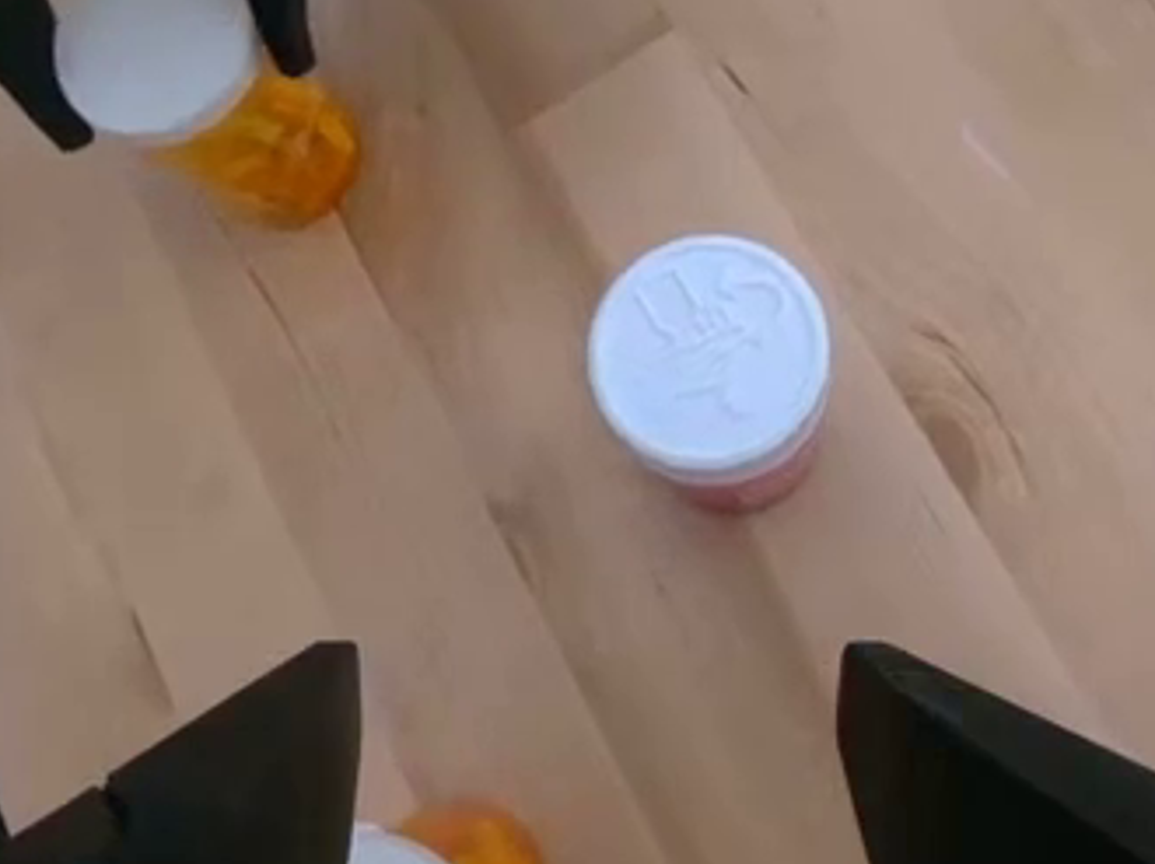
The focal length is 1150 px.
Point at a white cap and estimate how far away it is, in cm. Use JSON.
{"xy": [712, 344], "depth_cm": 18.1}
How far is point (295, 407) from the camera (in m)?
0.283
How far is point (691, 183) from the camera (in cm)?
26.4
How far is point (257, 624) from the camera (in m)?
0.279
